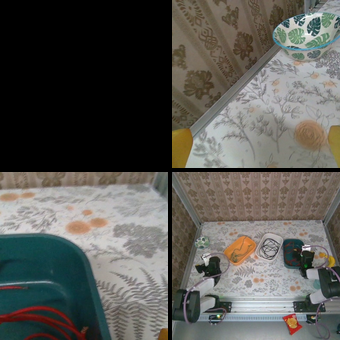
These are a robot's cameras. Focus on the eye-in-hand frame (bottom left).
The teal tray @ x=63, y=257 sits 95mm from the gripper's fingertips.
